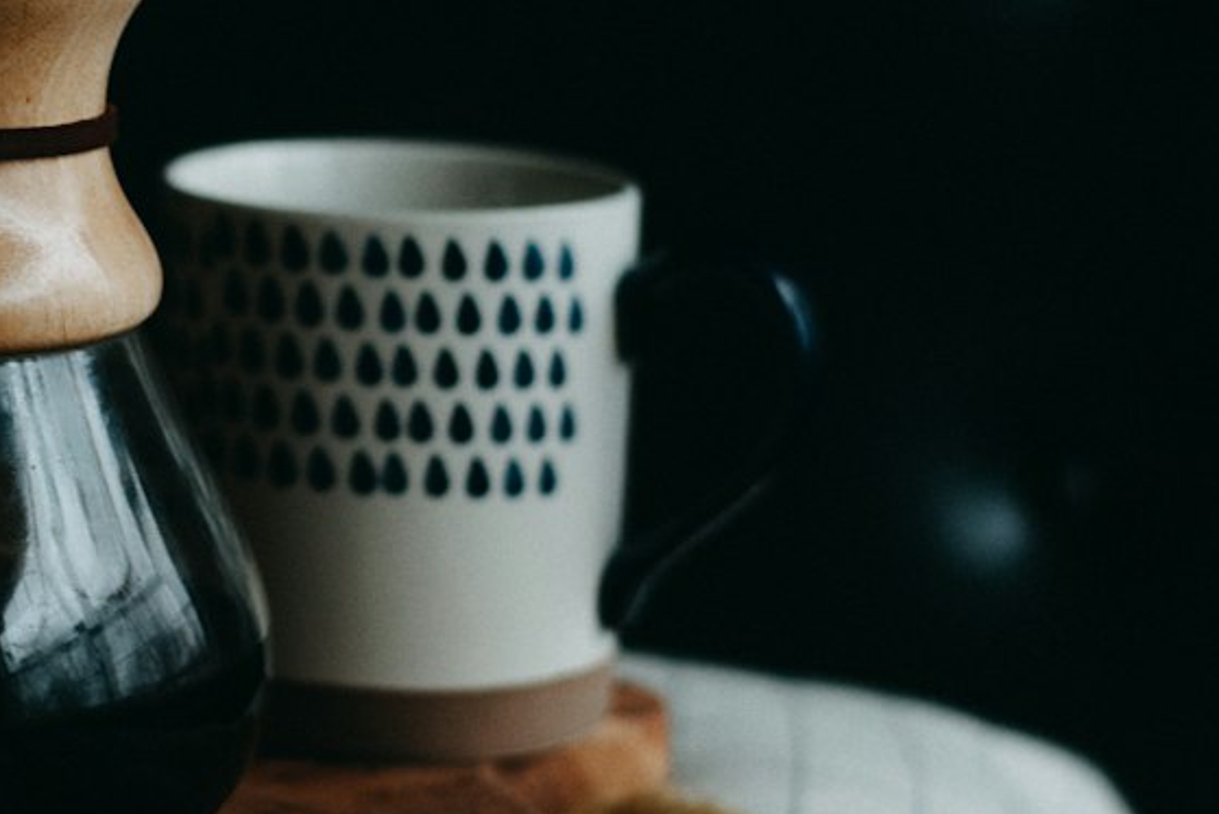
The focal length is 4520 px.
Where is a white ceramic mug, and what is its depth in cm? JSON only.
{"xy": [430, 426], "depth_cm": 83.6}
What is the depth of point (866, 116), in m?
1.046
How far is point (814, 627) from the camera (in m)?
1.082
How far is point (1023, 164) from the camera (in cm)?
104.9
